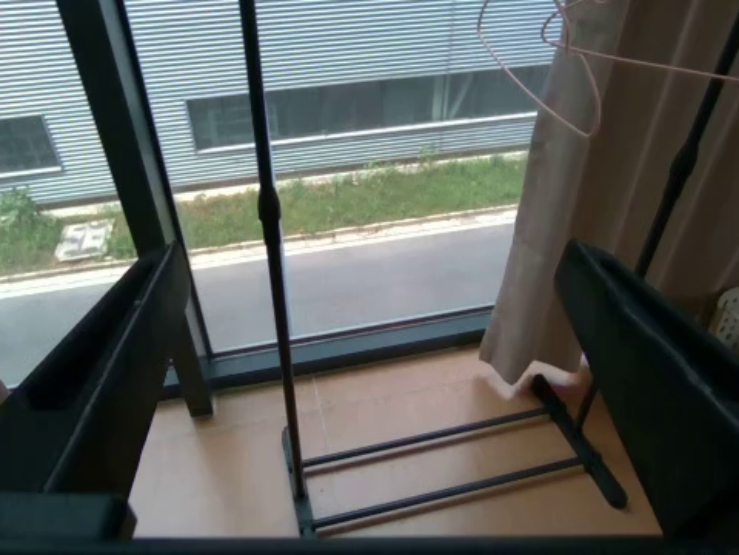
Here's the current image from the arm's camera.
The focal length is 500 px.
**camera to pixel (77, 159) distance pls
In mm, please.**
1001

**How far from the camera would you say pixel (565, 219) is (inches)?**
44.7

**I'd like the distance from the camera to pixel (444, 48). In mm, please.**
1073

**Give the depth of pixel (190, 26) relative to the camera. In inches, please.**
37.1

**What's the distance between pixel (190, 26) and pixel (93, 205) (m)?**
0.435

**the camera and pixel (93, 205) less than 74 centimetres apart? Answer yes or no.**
No.

